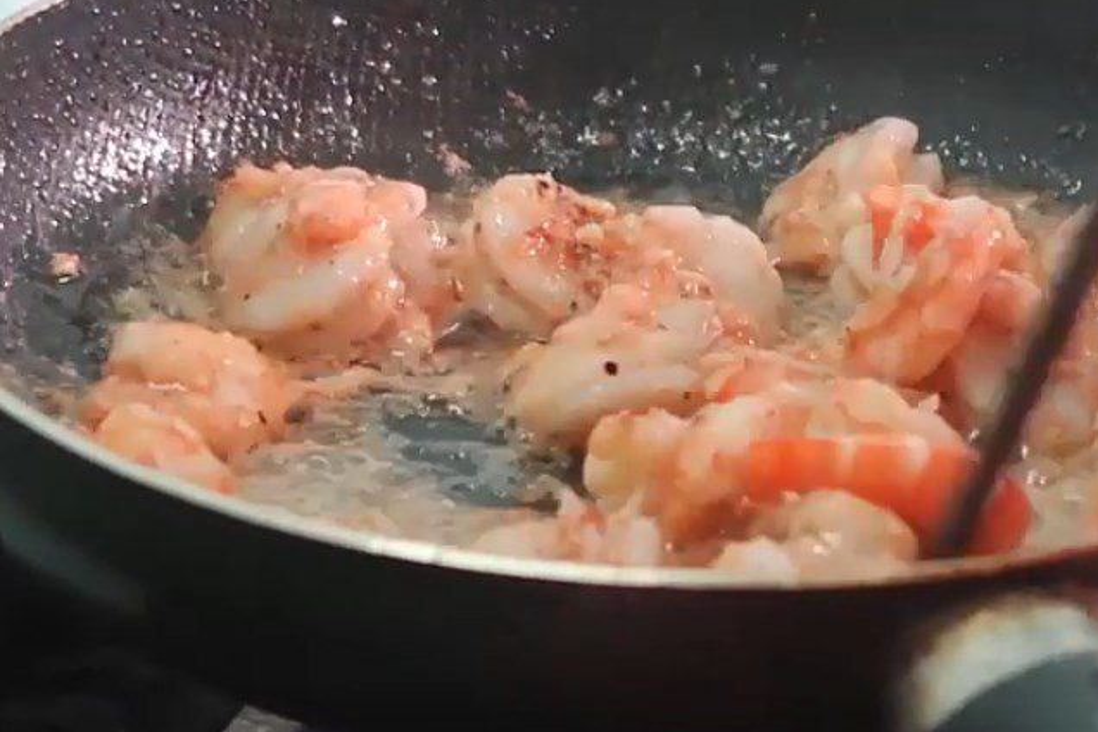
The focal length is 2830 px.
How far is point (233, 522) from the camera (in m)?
0.410
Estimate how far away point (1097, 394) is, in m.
0.570
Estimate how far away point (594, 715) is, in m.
0.414
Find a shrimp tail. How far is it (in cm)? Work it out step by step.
Location: (889, 482)
Edge pixels: (748, 451), (1028, 513)
Span in pixels = √((1028 − 748)² + (513 − 451)²) = 287 px
True span ≈ 4.6 cm
Depth = focal length × true span / span in pixels = 2830 × 4.6 / 287 = 45.4 cm
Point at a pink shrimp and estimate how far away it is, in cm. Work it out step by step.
Location: (789, 460)
Edge pixels: (586, 456), (1017, 487)
Span in pixels = √((1017 − 586)² + (487 − 456)²) = 432 px
True span ≈ 7.2 cm
Depth = focal length × true span / span in pixels = 2830 × 7.2 / 432 = 47.2 cm
